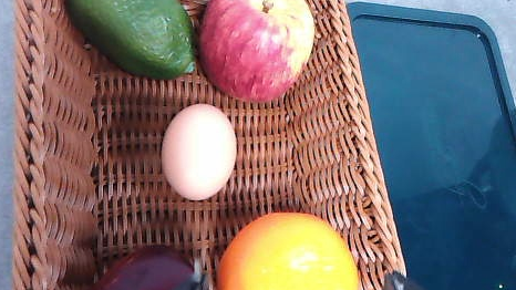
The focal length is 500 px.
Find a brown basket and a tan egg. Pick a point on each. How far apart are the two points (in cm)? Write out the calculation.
Brown basket: at (93, 198), depth ≈ 29.1 cm
Tan egg: at (199, 148), depth ≈ 28.6 cm
Difference in the image plane ≈ 6.8 cm
Depth difference = 29.1 - 28.6 = 0.5 cm
Straight-line distance = sqrt(difference in the image plane^2 + depth difference^2) = sqrt(6.8^2 + 0.5^2) = 6.8 cm
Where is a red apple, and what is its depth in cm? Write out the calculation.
Position in the image: (256, 41)
Opposite edges: (203, 22), (308, 57)
Size in pixels = sqrt((308 - 203)^2 + (57 - 22)^2) = 111 px
Physical size ≈ 6.7 cm
Distance from the camera = focal length * physical size / size in pixels = 500 * 6.7 / 111 = 30.2 cm
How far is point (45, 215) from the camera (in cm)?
23.5
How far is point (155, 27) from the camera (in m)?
0.291
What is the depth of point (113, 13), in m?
0.283
